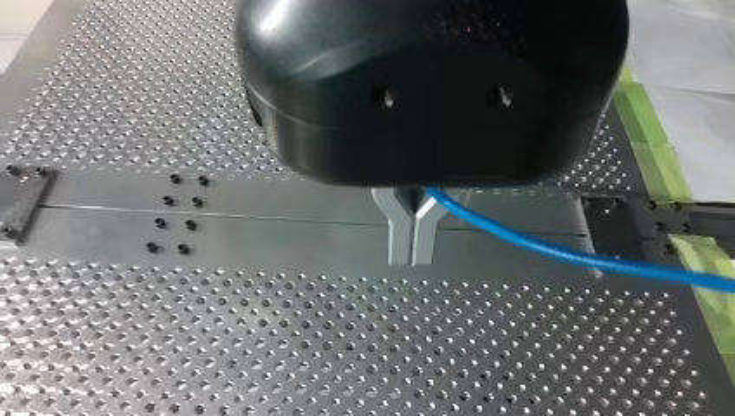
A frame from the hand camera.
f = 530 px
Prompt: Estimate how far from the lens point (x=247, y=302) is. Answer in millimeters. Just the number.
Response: 498

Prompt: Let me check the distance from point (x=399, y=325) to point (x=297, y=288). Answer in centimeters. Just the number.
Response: 10.3

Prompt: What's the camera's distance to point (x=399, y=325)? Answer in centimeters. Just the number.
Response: 48.7

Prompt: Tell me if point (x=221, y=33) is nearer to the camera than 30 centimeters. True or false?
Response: false

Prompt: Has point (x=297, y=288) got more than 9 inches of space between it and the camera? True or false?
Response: true

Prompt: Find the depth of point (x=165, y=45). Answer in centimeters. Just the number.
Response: 71.5

